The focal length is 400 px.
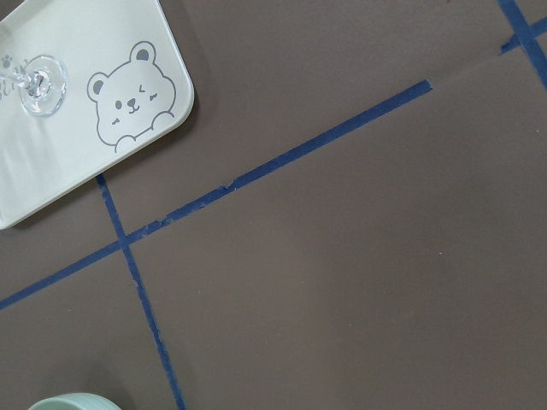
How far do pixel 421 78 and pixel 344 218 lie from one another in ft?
0.42

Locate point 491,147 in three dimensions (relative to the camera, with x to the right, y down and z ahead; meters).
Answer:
(0.163, -0.042, 0.296)

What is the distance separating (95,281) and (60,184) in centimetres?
11.5

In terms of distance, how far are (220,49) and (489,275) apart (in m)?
0.30

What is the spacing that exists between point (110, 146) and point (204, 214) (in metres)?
0.13

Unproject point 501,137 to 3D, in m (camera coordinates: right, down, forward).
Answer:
(0.169, -0.049, 0.294)

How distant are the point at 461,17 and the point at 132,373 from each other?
44.1cm

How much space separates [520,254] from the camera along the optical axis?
290 mm

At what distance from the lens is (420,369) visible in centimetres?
31.2

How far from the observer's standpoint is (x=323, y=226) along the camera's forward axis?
0.34 m

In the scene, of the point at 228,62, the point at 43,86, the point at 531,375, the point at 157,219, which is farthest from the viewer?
the point at 43,86

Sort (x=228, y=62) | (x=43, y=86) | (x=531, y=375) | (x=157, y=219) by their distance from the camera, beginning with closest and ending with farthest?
(x=531, y=375) → (x=228, y=62) → (x=157, y=219) → (x=43, y=86)

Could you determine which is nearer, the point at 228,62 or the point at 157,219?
the point at 228,62

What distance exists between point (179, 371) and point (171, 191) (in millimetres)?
175

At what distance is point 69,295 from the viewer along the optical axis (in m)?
0.43

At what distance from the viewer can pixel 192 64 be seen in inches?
15.10

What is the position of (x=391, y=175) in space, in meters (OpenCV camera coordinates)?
(0.095, -0.023, 0.320)

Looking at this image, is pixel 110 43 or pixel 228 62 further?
pixel 110 43

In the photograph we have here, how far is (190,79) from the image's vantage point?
378 millimetres

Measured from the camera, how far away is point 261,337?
14.04 inches

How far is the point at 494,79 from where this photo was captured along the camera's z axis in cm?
29.6

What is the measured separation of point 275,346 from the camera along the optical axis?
352 mm

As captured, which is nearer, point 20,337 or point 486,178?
point 486,178
